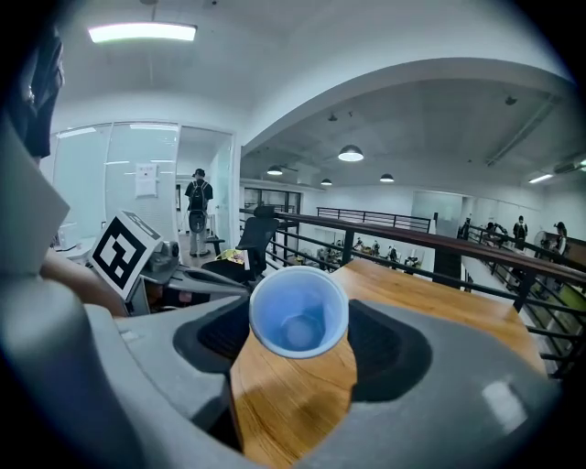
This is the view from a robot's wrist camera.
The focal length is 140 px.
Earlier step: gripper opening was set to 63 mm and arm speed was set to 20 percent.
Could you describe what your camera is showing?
My gripper is around a blue cup above a wooden surface, in a bright indoor space with railings, hanging lamps and people in the background.

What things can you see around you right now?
I can see a cup, a wooden table, a black office chair, dark railings, ceiling lights, glass panels and some people.

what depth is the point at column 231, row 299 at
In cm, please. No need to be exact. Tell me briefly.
I'd estimate 8 centimeters.

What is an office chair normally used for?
It is normally used for sitting on while working at a desk.

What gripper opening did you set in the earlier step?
63 mm

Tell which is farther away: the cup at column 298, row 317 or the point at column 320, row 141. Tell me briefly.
My answer is the point at column 320, row 141.

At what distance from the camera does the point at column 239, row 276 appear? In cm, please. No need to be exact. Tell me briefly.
Estimated at 118 centimeters.

